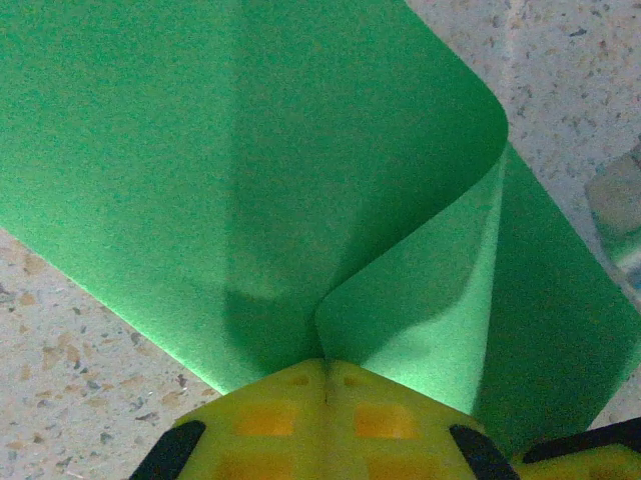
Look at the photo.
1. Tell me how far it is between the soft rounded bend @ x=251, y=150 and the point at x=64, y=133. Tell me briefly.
Around 1.4 in, point to point.
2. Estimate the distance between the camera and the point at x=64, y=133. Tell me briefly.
Approximately 2.9 in.
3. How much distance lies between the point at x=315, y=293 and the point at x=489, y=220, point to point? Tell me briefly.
Approximately 1.8 in.
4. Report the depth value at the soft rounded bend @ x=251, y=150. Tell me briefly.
The camera is 3.3 in from the soft rounded bend @ x=251, y=150.
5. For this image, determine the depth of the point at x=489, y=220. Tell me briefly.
I'd say 3.8 in.
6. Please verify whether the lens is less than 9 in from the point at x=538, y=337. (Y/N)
Y
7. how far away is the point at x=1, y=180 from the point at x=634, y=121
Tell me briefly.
Close to 6.3 in.
